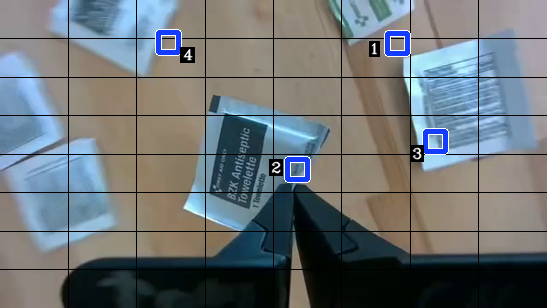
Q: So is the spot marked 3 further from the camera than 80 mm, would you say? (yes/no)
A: Yes
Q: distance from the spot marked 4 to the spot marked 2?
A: 96 mm
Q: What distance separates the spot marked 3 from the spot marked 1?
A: 52 mm
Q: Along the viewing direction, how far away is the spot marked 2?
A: 108 mm
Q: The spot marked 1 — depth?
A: 137 mm
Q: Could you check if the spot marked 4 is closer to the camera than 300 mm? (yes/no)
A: Yes
